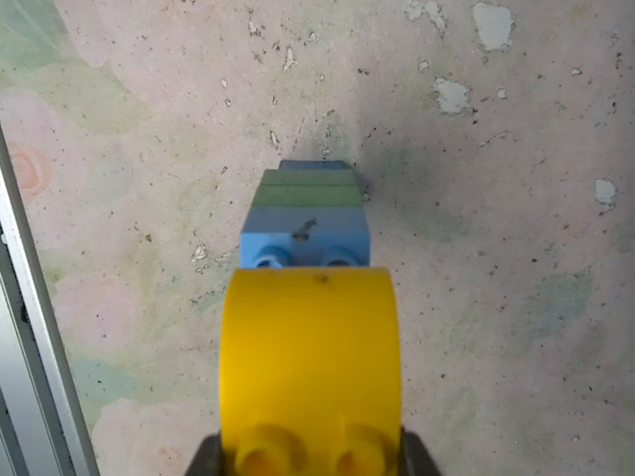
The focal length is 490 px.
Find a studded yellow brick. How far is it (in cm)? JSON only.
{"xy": [309, 326], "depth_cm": 8.6}
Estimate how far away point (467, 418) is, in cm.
29.2
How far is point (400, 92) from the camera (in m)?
0.242
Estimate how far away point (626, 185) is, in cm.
25.5
